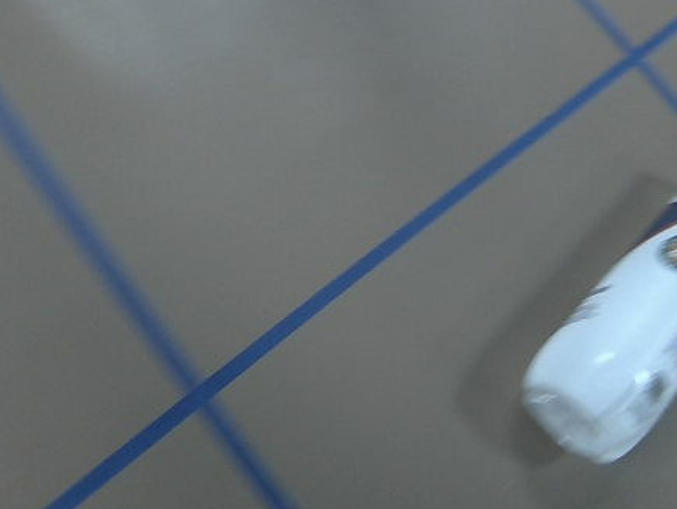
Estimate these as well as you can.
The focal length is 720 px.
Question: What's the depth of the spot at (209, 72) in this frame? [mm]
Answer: I'd say 477 millimeters.

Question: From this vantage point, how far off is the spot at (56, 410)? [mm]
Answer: I'd estimate 405 millimeters.

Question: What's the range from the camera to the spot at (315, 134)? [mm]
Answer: The spot at (315, 134) sits about 479 millimeters away.

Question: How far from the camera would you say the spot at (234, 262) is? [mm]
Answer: 446 millimeters.

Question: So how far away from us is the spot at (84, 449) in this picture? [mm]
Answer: Its depth is about 402 millimeters.

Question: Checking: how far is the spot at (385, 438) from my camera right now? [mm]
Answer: Maybe 434 millimeters.

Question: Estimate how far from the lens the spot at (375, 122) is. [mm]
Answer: The camera is 490 millimeters from the spot at (375, 122).

